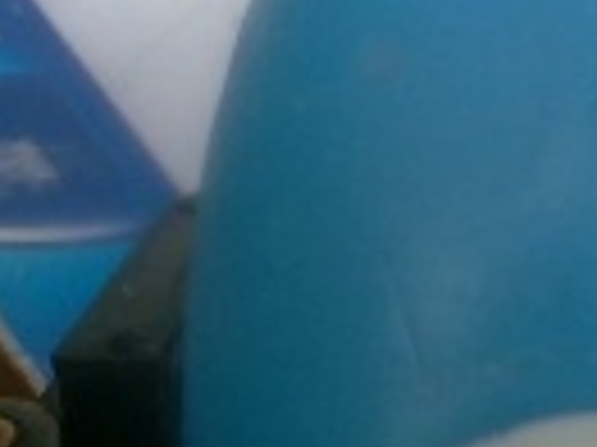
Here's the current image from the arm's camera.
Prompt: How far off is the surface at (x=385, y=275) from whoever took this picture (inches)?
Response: 3 in

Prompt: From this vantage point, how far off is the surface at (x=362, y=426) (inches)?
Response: 3 in

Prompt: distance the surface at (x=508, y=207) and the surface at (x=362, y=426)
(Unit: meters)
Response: 0.02 m

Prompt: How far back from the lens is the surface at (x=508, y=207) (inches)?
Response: 3 in

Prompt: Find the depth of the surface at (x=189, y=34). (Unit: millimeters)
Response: 392 mm

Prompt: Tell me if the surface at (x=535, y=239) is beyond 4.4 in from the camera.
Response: no

